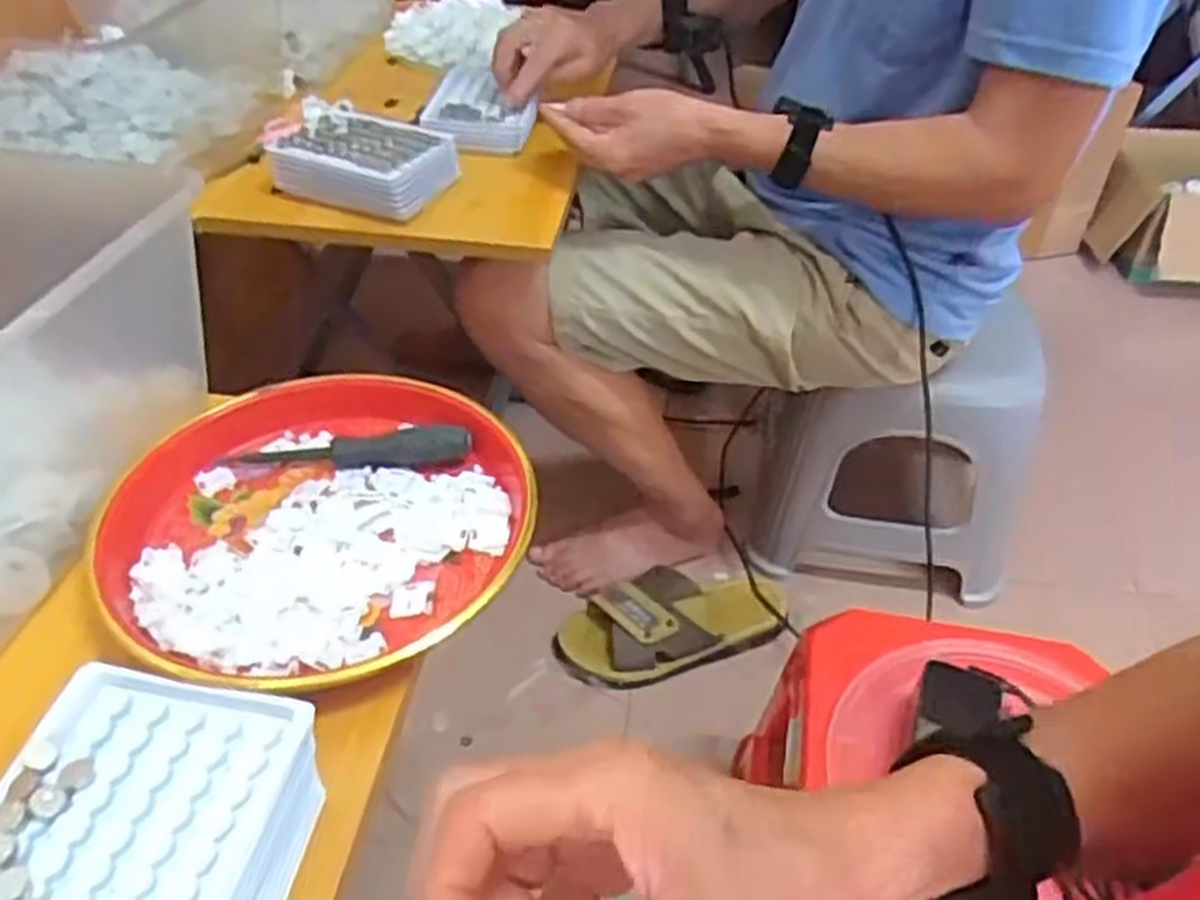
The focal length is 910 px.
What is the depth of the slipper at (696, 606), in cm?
103.7
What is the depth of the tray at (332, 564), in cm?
48.8
